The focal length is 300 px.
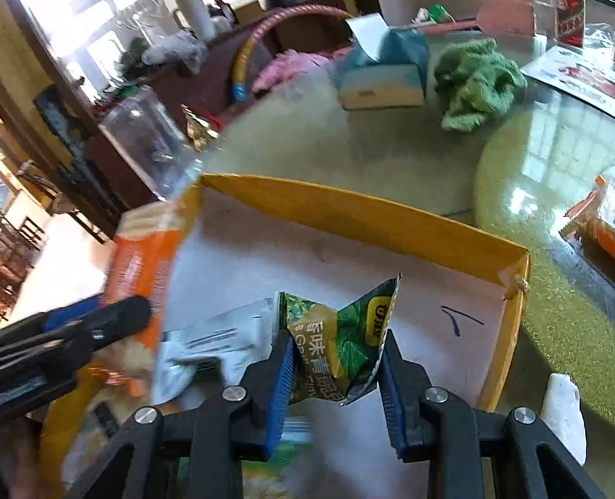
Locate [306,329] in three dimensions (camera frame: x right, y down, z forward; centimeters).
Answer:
(-0.1, 3.1, 11.1)

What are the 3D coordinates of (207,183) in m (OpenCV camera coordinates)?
(-0.077, -0.051, 0.216)

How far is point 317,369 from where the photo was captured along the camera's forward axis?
0.10 meters

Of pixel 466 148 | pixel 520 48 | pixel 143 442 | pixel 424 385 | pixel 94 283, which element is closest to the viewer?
pixel 143 442

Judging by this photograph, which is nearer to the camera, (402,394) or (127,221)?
(402,394)

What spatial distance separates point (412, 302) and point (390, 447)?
0.07 metres

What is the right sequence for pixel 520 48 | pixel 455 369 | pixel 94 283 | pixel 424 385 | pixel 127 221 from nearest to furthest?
1. pixel 424 385
2. pixel 455 369
3. pixel 127 221
4. pixel 520 48
5. pixel 94 283

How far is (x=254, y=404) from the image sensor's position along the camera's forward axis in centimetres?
7.5

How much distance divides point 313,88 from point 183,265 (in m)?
0.28

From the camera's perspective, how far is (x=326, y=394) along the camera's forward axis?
10.4cm

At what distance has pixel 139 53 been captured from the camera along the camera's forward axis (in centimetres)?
84.8

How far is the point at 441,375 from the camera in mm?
120

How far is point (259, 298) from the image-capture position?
179 millimetres

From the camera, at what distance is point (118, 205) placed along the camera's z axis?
101.4 cm

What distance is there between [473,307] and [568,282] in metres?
0.07

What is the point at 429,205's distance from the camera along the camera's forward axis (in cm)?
19.1

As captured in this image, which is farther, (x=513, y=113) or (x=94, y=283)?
(x=94, y=283)

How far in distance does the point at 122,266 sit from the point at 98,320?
0.06 metres

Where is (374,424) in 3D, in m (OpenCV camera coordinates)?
(0.030, 0.080, 0.118)

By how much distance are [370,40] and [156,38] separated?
1.10 metres

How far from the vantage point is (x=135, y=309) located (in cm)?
13.1

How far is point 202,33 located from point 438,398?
4.268 ft

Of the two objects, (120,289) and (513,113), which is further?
(513,113)
